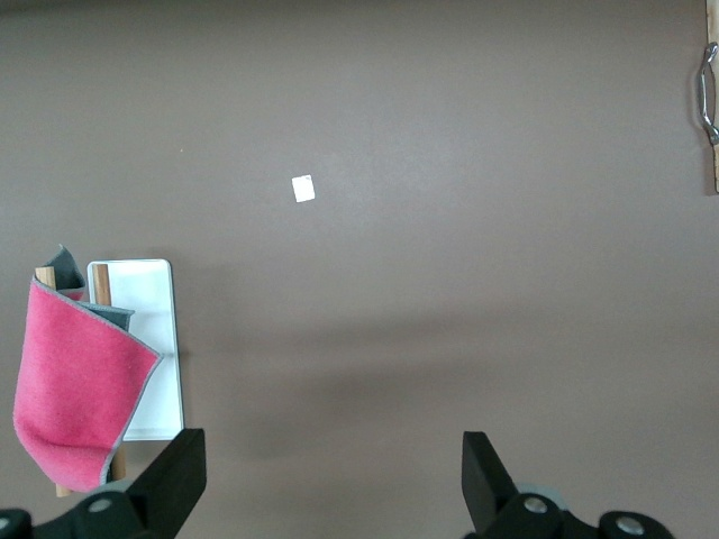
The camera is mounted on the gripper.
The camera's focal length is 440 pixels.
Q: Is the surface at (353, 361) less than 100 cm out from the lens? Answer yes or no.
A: yes
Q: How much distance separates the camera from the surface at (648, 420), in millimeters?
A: 567 mm
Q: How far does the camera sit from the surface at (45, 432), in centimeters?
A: 43.2 cm
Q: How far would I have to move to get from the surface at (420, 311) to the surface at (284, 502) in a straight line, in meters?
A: 0.319 m
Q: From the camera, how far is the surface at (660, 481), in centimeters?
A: 57.2 cm
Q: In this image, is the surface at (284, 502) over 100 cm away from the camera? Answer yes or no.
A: no
